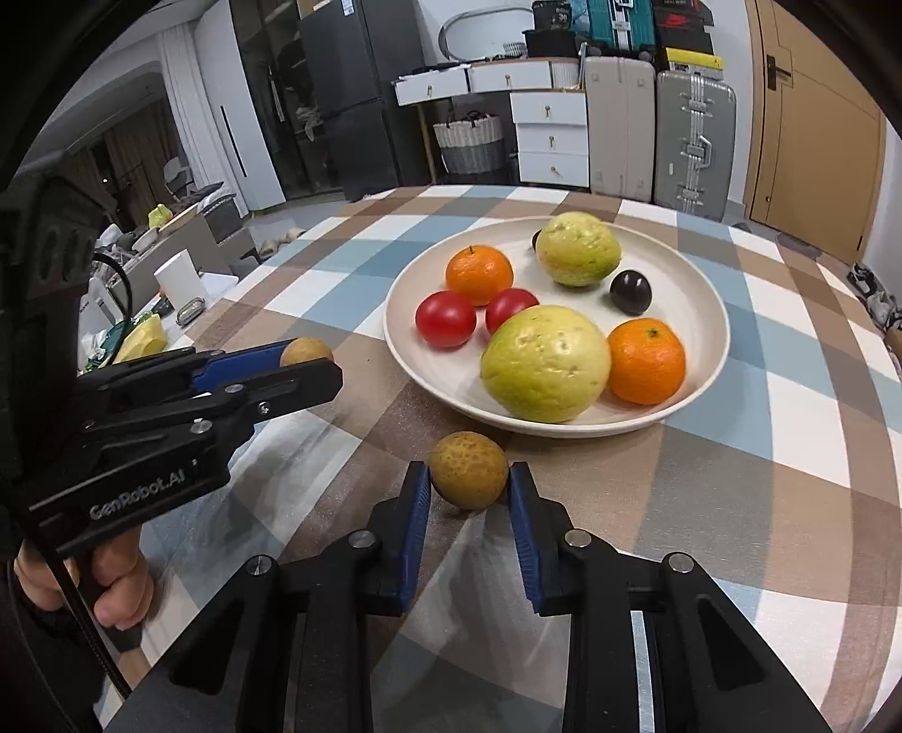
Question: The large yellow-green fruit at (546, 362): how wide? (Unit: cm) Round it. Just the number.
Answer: 5

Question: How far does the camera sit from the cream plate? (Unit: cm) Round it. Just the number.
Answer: 18

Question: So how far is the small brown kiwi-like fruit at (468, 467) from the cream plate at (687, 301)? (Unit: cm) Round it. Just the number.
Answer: 18

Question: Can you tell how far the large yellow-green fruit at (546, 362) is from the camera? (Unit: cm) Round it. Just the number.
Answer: 12

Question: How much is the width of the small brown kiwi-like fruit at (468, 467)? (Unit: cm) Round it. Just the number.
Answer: 3

